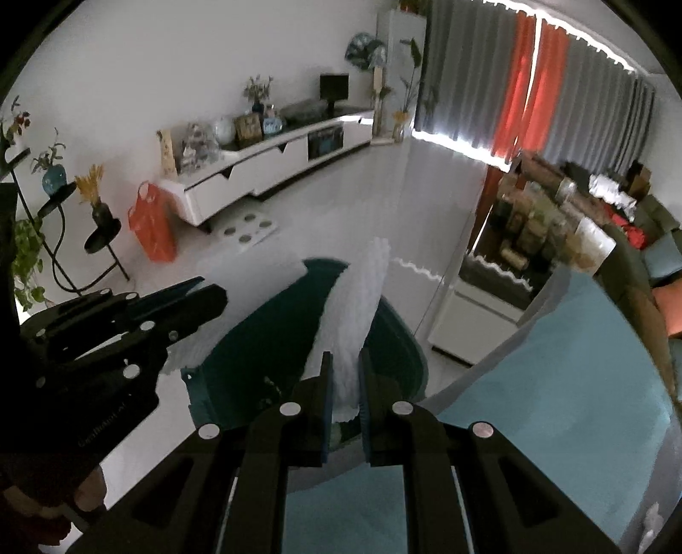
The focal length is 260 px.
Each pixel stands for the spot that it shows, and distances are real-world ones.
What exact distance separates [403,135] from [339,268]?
3.10m

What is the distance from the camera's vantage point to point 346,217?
1.52 m

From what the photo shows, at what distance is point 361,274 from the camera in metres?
0.14

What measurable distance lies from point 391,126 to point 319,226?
6.734ft

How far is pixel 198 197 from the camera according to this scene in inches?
45.02

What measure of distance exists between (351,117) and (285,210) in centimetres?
121.1

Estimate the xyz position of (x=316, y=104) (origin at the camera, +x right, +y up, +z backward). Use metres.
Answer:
(-0.230, 1.585, -1.729)

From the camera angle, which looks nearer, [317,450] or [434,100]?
[317,450]

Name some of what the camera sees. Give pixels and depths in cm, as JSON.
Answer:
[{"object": "bench", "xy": [554, 405], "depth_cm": 13.2}]

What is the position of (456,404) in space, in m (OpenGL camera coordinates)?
(0.071, -0.068, -0.145)

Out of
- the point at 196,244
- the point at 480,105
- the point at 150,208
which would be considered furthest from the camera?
the point at 480,105

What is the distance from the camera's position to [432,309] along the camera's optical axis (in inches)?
43.36

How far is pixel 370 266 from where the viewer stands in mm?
147

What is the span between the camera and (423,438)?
0.06m

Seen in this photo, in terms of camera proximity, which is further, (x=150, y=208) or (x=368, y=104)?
(x=368, y=104)

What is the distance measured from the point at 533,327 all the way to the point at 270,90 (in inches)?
84.55

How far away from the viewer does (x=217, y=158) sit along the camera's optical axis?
121.8cm

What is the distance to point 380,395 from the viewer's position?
8.9cm
